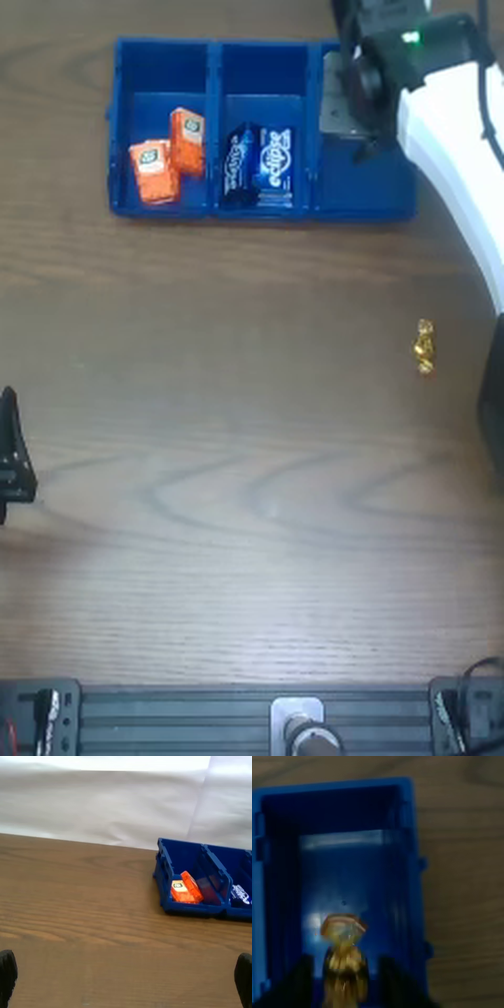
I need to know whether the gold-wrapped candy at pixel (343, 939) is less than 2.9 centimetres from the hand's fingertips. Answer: yes
